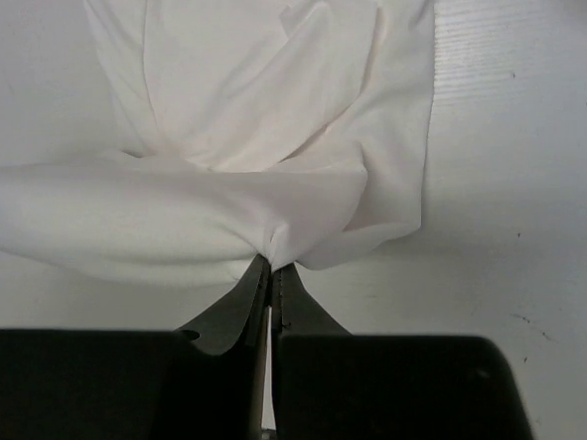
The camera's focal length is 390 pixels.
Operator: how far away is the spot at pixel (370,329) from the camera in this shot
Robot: 0.345m
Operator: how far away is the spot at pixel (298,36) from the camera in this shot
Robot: 0.308m
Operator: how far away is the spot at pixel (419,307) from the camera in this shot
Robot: 0.326m
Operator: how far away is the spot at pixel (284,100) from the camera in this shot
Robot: 0.322m
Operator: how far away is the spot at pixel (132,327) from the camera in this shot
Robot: 0.441m
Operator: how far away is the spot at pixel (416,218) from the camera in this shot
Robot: 0.303m
